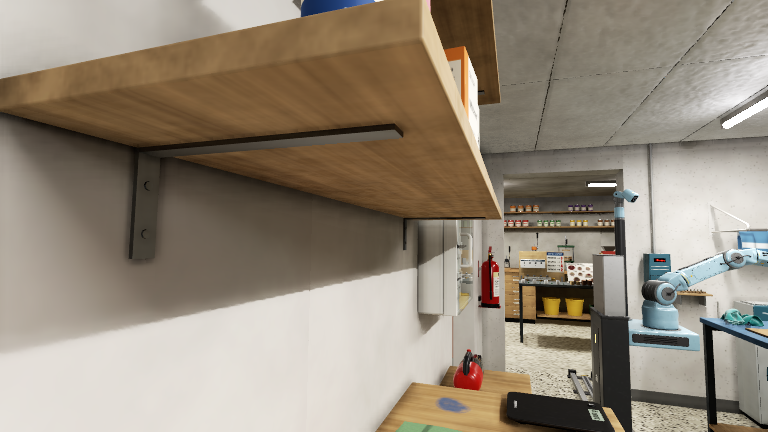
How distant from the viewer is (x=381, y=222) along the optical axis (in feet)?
2.92

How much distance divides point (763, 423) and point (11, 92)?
4094mm

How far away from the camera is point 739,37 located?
5.290 ft

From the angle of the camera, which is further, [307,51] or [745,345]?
[745,345]

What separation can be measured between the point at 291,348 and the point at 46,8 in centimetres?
43.0

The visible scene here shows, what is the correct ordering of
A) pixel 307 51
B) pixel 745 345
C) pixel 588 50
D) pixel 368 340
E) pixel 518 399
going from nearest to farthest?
pixel 307 51 → pixel 368 340 → pixel 518 399 → pixel 588 50 → pixel 745 345

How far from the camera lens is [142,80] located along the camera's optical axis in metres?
0.19

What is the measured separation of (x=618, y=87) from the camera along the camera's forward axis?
2.13m

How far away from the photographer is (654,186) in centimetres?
323.8

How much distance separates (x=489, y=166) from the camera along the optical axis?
12.106 feet

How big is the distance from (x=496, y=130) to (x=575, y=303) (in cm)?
451.7

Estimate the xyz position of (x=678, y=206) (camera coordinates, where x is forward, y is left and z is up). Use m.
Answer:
(3.173, -2.447, 0.079)

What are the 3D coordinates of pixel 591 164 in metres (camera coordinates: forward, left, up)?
(3.406, -1.851, 0.459)

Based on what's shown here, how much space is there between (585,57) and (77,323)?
6.867 feet

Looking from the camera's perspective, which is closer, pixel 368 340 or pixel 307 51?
pixel 307 51

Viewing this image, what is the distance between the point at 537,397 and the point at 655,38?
5.179ft

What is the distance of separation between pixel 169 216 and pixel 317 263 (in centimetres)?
28.0

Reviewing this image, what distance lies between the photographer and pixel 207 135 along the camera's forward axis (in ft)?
0.90

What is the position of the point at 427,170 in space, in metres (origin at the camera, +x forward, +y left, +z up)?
(0.390, -0.044, 0.046)

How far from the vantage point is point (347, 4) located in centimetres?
23.7

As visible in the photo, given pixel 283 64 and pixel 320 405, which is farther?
pixel 320 405

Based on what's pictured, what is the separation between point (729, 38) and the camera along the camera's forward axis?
1.62 metres

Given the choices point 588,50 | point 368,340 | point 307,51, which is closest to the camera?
point 307,51
